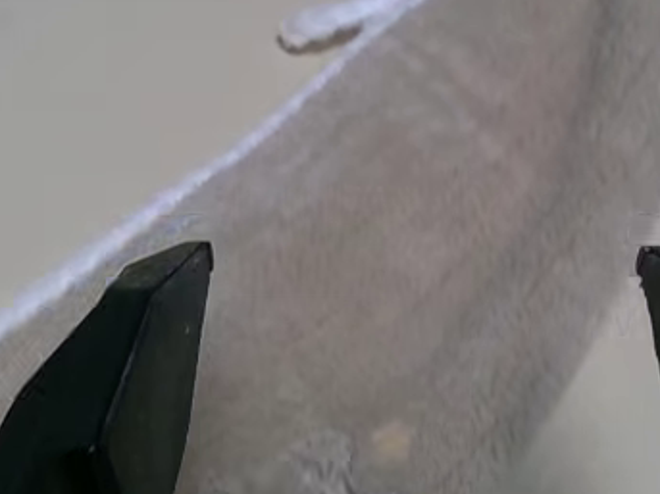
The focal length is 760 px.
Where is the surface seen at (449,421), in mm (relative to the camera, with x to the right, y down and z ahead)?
(29, 43, 190)

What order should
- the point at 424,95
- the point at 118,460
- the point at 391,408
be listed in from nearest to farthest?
the point at 118,460
the point at 391,408
the point at 424,95

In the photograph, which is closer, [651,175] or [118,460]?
[118,460]

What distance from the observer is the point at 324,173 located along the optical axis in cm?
23.9

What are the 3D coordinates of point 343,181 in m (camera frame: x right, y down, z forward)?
(0.004, -0.020, 0.236)

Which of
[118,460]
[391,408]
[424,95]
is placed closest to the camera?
[118,460]

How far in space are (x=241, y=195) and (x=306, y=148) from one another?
1.07 inches

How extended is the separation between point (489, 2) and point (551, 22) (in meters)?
0.025

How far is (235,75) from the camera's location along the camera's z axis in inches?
10.75

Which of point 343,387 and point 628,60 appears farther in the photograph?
point 628,60

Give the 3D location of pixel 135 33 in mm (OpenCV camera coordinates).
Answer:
(-75, -83, 291)

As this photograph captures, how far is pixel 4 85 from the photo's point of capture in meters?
0.277

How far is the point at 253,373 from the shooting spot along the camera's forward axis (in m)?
0.197

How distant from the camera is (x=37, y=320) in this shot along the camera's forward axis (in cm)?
21.5

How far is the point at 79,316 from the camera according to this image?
0.214 meters

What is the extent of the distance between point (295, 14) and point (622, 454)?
19.8 cm

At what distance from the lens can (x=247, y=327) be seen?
206 millimetres

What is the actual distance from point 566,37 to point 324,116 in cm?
9.7

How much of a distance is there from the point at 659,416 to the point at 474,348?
0.157 ft

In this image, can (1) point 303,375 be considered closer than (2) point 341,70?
Yes

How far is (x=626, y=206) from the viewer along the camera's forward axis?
227mm

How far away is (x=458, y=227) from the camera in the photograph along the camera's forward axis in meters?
0.222

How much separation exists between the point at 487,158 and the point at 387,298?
0.199 feet
